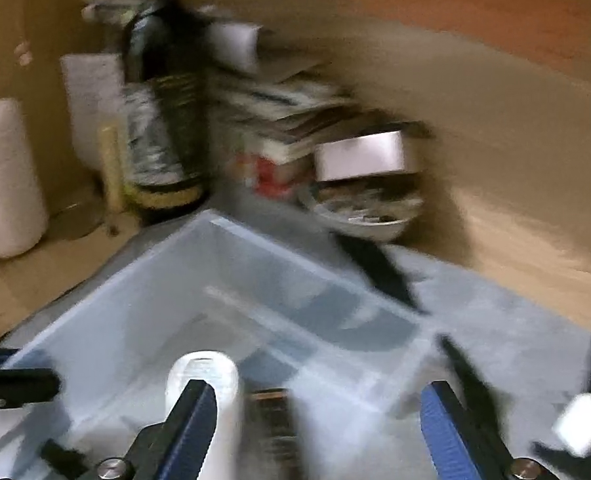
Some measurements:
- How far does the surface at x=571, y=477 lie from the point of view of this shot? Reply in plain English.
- The estimated depth of the surface at x=571, y=477 from the camera is 18.6 centimetres.
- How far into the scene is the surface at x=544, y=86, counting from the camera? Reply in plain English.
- Measured from the camera, the surface at x=544, y=86 is 27.5 centimetres away.
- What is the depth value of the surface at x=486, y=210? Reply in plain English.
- The image puts the surface at x=486, y=210 at a depth of 35.8 centimetres.
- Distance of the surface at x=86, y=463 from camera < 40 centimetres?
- yep
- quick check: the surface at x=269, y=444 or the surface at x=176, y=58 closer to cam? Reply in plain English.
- Of the surface at x=269, y=444 and the surface at x=176, y=58, the shallower in depth is the surface at x=269, y=444.
